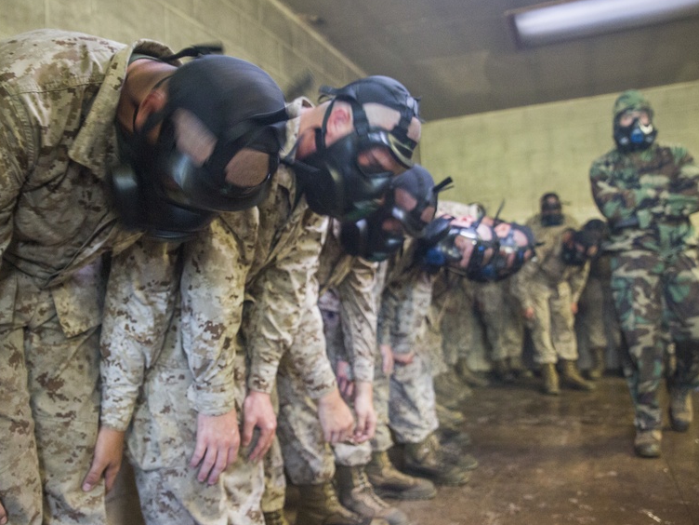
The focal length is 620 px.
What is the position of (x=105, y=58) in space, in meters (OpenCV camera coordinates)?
(-0.51, -0.42, 1.26)

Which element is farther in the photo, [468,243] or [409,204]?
[468,243]

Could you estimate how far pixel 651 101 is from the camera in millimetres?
6956

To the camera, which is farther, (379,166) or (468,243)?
(468,243)

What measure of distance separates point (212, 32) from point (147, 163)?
2218 mm

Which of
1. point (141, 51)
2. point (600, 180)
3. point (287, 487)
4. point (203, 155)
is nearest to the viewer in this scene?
point (203, 155)

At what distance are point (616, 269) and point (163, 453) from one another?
308 cm

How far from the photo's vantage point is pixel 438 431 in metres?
3.81

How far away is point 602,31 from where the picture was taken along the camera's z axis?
5.08 m

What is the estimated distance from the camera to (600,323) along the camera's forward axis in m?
6.23

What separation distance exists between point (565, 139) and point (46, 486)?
692cm

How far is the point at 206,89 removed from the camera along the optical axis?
112 cm

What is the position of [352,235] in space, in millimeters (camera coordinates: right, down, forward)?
(10, -105, 2383)

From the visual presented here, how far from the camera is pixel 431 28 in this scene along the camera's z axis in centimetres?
479

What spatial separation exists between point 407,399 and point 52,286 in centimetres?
210

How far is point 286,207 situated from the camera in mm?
1771

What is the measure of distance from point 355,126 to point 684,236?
2833mm

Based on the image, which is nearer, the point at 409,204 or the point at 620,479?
the point at 409,204

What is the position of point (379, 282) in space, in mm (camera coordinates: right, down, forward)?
(134, 91, 2821)

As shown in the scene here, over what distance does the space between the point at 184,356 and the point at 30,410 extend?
399 millimetres

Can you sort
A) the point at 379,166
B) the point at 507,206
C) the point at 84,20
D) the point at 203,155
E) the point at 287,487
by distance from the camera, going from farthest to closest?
the point at 507,206
the point at 287,487
the point at 84,20
the point at 379,166
the point at 203,155

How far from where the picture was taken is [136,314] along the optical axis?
58.5 inches

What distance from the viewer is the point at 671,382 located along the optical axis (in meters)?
3.96
